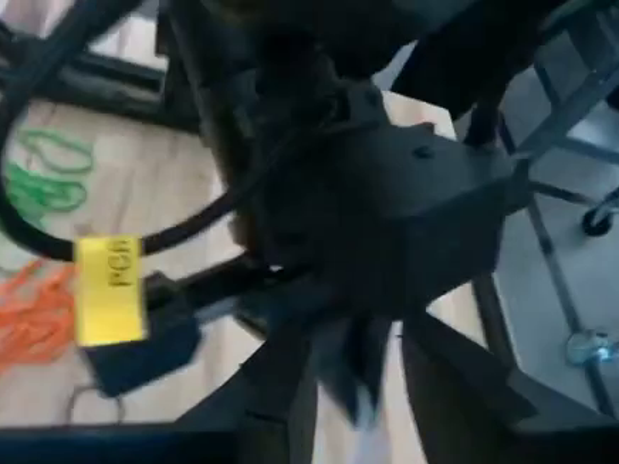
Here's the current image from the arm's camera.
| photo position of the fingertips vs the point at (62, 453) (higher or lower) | higher |
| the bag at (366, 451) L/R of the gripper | right |
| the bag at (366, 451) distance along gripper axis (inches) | 9.0 |
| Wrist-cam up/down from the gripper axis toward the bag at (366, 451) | down |
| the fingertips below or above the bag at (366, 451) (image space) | above |
